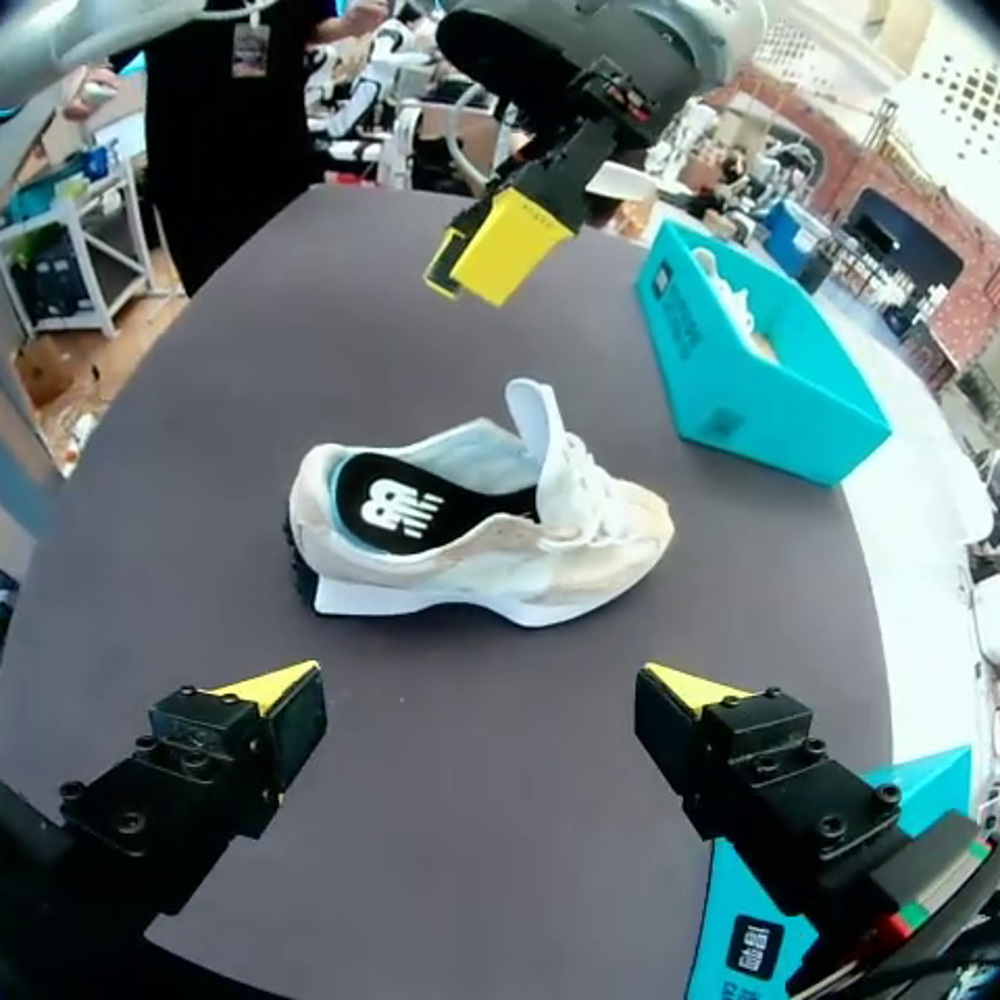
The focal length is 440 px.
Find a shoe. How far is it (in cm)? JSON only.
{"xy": [546, 505], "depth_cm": 23.7}
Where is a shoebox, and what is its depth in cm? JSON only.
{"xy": [792, 407], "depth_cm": 39.2}
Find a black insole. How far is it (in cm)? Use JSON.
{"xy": [394, 505], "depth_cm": 27.0}
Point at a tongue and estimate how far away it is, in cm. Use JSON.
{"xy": [532, 405], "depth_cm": 23.3}
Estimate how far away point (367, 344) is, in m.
0.444
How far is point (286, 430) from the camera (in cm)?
37.0
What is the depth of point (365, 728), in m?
0.264
